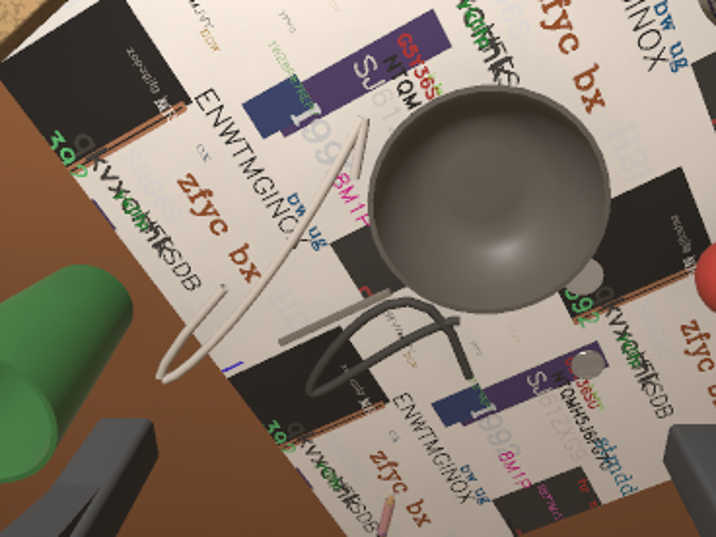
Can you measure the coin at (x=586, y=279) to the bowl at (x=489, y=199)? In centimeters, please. Approx. 8.1 cm
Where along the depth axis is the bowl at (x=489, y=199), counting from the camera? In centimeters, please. Approx. 37.2 cm
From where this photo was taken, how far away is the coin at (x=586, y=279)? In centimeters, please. Approx. 38.8 cm
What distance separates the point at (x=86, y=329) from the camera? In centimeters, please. Approx. 37.4 cm
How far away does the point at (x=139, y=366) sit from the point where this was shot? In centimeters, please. Approx. 45.4 cm
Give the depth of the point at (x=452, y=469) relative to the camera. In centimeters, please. Approx. 46.4 cm
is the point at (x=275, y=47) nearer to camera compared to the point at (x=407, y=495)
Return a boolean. True
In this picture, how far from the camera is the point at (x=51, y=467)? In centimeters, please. Approx. 49.9 cm
